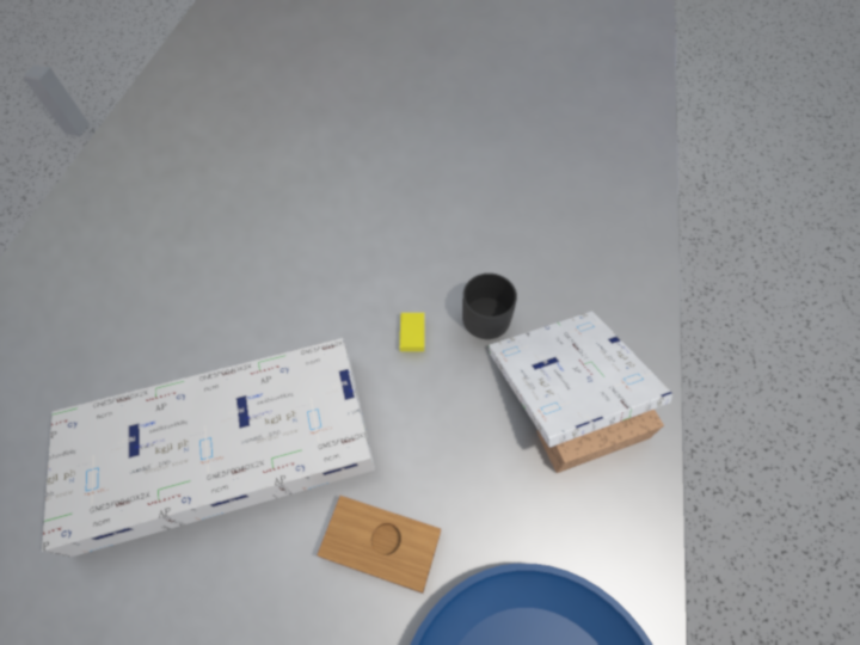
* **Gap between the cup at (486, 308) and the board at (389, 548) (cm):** 16.4
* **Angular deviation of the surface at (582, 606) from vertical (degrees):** 60
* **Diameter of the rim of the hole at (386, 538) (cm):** 2.2
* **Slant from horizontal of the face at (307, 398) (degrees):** 0
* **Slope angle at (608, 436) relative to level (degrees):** 0
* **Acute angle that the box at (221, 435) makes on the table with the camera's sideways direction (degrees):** 16
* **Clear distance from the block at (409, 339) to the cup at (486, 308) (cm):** 3.3
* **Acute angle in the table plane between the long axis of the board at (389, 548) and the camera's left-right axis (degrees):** 17
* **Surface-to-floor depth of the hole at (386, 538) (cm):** 0.8
